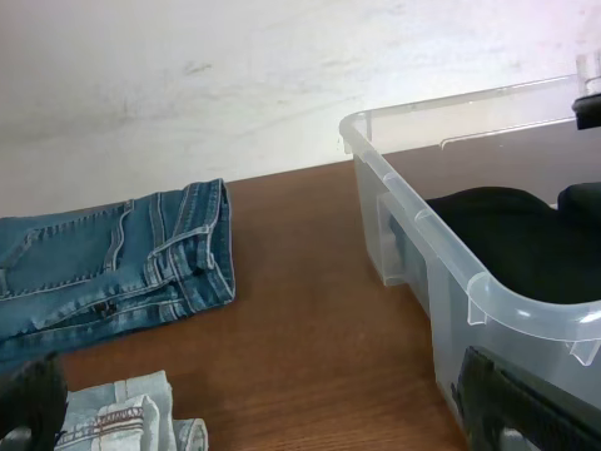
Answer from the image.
As far as I can tell, the surface at (587, 393) is 0.188m from the camera.
Relative to the camera, the surface at (11, 67) is deeper than the surface at (311, 430) by 0.251m.
The nearer to the camera, of the surface at (466, 322) and the surface at (485, 400), is the surface at (485, 400).
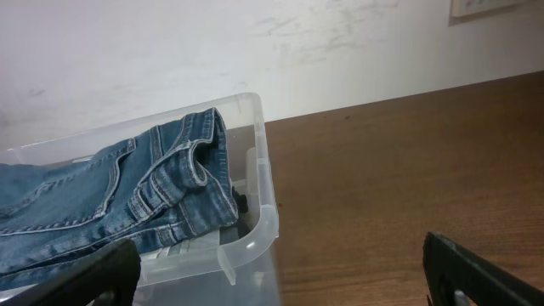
As far as I can tell, the surface at (52, 148) is 0.415m from the camera.
Relative to the camera, the surface at (82, 116) is deeper than the surface at (518, 170) by 0.310m.
The nearer to the camera, of the surface at (542, 193) and the surface at (456, 282), is the surface at (456, 282).
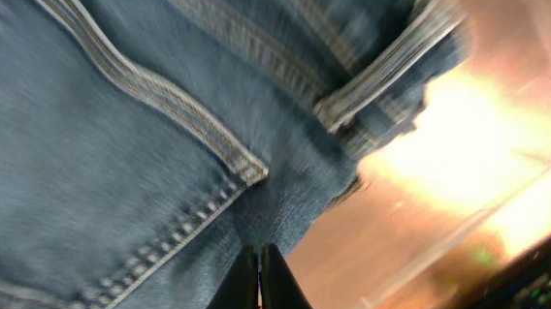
As far as I can tell, the surface at (112, 248) is 0.162m from the camera.
Relative to the camera, the surface at (49, 276) is deeper than the surface at (29, 37) by 0.030m.
The nearer to the camera, of the surface at (188, 7) and the surface at (375, 254), is the surface at (188, 7).
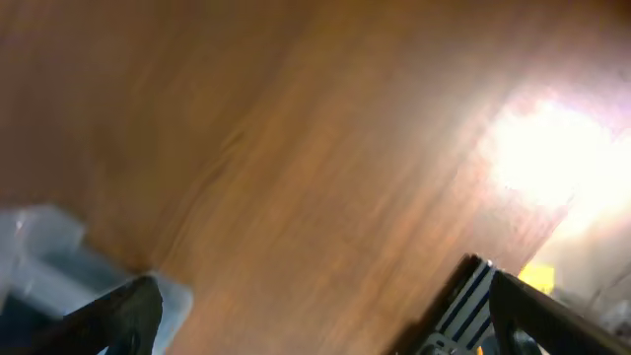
As far as I can tell, the surface at (499, 29) is 0.365m from the camera.
Relative to the camera, the surface at (529, 77) is deeper than the surface at (526, 328) by 0.292m.
